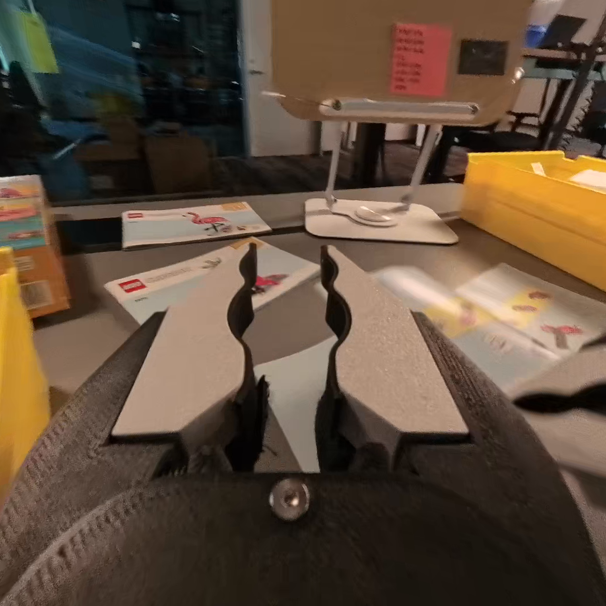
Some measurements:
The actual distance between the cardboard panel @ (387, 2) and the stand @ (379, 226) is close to 0.275m.
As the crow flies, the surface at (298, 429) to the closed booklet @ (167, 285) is 0.204m.
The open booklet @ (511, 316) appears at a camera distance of 0.330m.
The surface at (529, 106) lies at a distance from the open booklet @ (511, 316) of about 4.599m.
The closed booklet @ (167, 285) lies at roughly 0.328m from the camera.
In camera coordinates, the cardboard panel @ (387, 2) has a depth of 0.369m.
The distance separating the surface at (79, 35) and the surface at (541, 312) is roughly 5.462m.
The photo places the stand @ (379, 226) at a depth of 0.488m.
